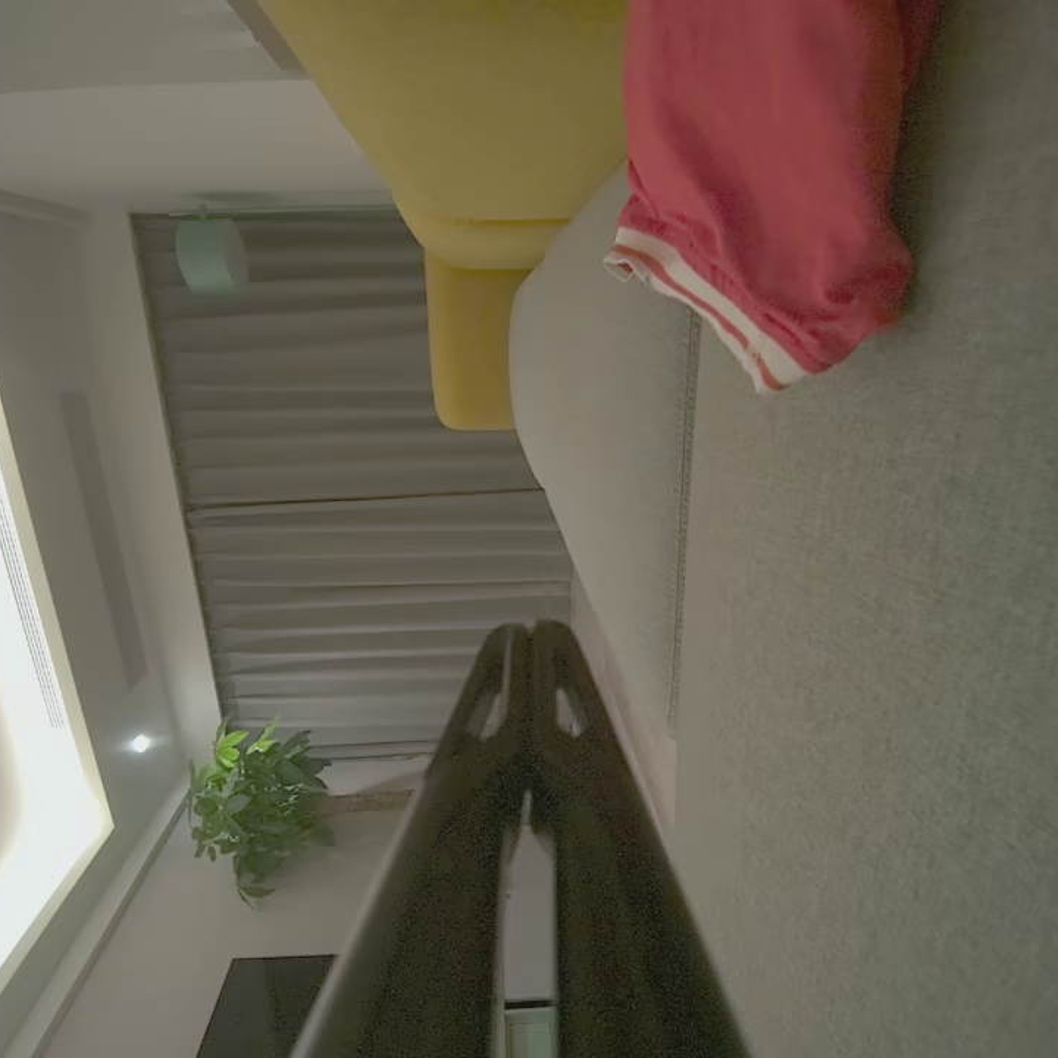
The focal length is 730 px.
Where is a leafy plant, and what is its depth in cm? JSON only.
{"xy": [257, 791], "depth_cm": 341.8}
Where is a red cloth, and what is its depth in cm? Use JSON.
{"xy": [766, 78], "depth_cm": 18.0}
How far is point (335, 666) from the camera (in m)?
4.118
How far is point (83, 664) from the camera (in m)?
3.319
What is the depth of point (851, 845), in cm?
21.7
